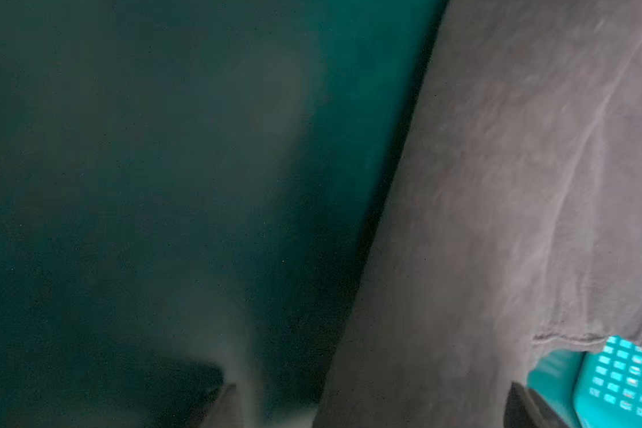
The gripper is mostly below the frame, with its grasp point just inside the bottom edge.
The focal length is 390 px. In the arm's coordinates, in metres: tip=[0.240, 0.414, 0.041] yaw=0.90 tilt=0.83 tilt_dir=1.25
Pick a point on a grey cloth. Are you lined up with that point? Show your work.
Grey cloth: pixel (533, 235)
Going straight down, the gripper lands at: (332, 396)
Gap right in the picture ≈ 0.051 m
Gap up in the picture ≈ 0.037 m
Picture right, in the arm's axes = (cos(yaw), sin(yaw)) = (cos(0.90), sin(0.90)) = (0.622, 0.783)
Picture up, in the arm's axes = (-sin(yaw), cos(yaw)) = (-0.783, 0.622)
Move = gap right × picture right + gap up × picture up = 0.051 × (0.622, 0.783) + 0.037 × (-0.783, 0.622) = (0.003, 0.063) m
Target = tip + move = (0.240, 0.414) + (0.003, 0.063) = (0.243, 0.477) m
Length of the move = √(0.003² + 0.063²) = 0.063 m
Lined up (within 0.02 m)? 0.063 ≥ 0.02, so no
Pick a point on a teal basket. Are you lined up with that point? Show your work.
Teal basket: pixel (636, 400)
Going straight down, the gripper lands at: (332, 396)
Gap right in the picture ≈ 0.331 m
Gap up in the picture ≈ -0.165 m
Picture right, in the arm's axes = (cos(yaw), sin(yaw)) = (cos(0.90), sin(0.90)) = (0.622, 0.783)
Picture up, in the arm's axes = (-sin(yaw), cos(yaw)) = (-0.783, 0.622)
Move = gap right × picture right + gap up × picture up = 0.331 × (0.622, 0.783) + (-0.165) × (-0.783, 0.622) = (0.335, 0.157) m
Target = tip + move = (0.240, 0.414) + (0.335, 0.157) = (0.575, 0.571) m
Length of the move = √(0.335² + 0.157²) = 0.370 m
Lined up (within 0.02 m)? 0.370 ≥ 0.02, so no
